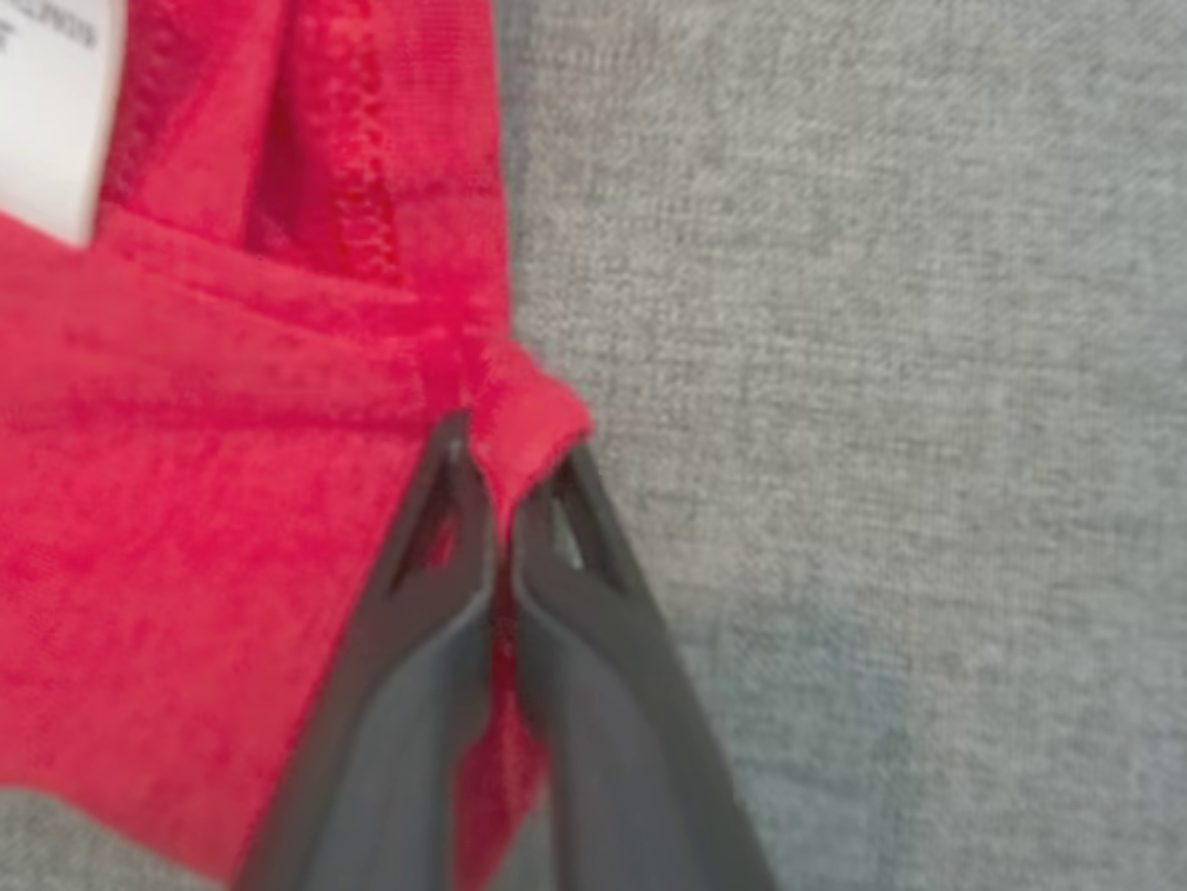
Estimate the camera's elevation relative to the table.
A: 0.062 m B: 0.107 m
B
